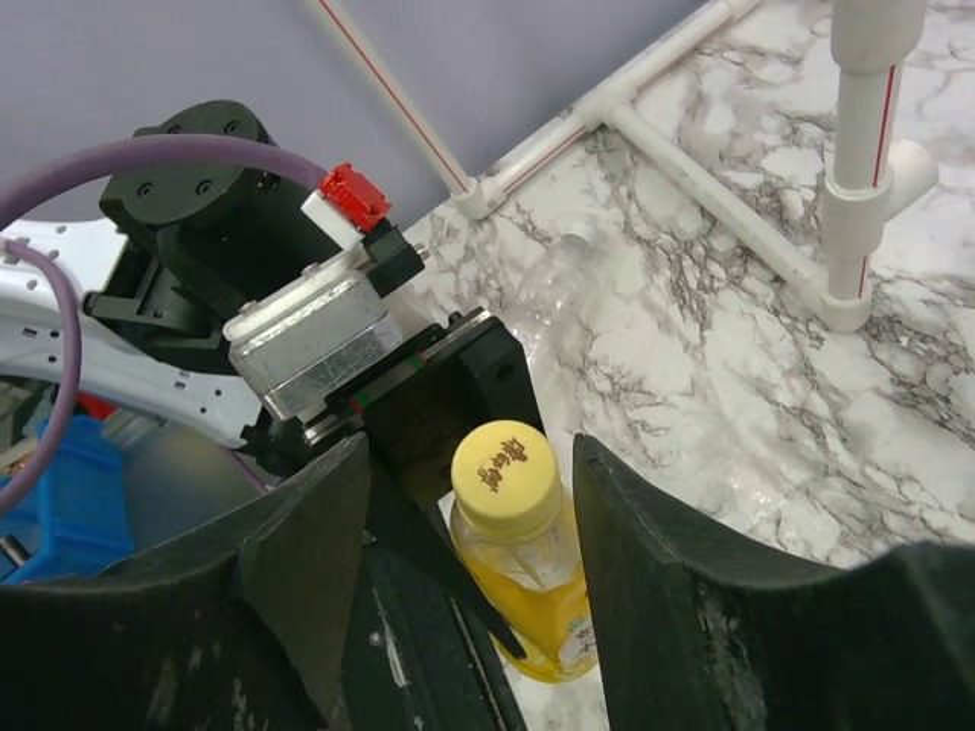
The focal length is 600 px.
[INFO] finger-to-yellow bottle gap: 2.7 cm
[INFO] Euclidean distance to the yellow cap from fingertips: 2.3 cm
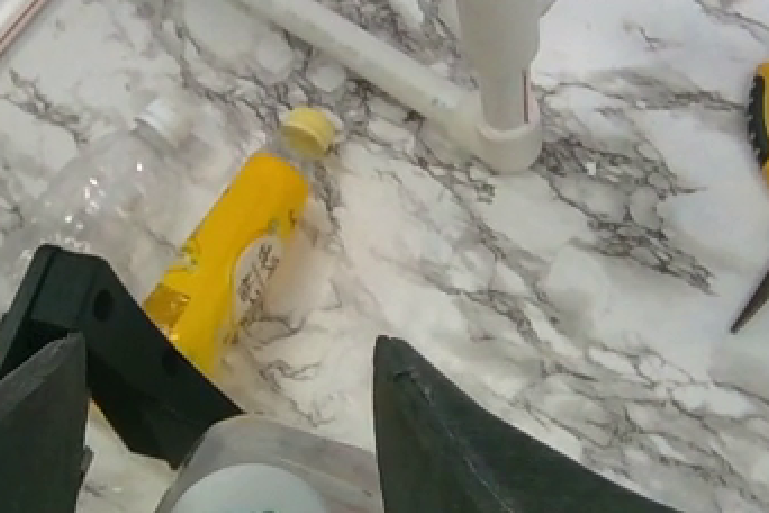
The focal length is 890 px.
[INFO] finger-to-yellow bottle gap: 31.0 cm
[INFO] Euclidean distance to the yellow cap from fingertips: 38.1 cm
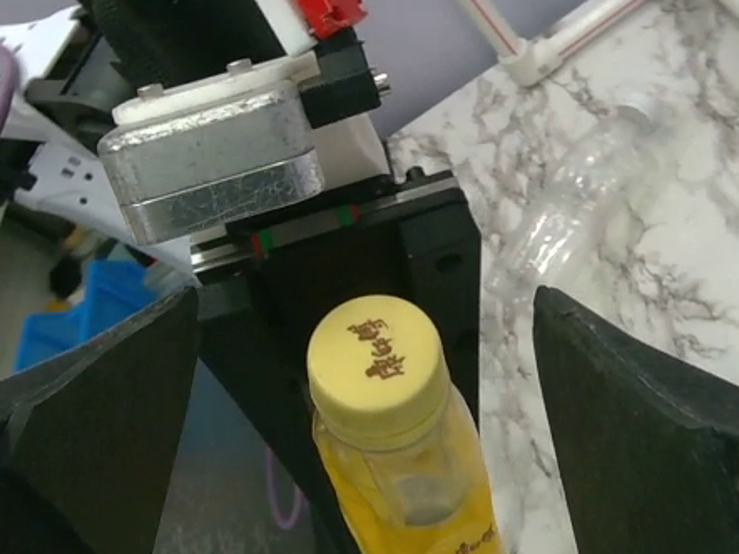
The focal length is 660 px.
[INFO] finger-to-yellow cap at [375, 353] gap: 1.4 cm
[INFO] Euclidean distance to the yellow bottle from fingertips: 2.9 cm
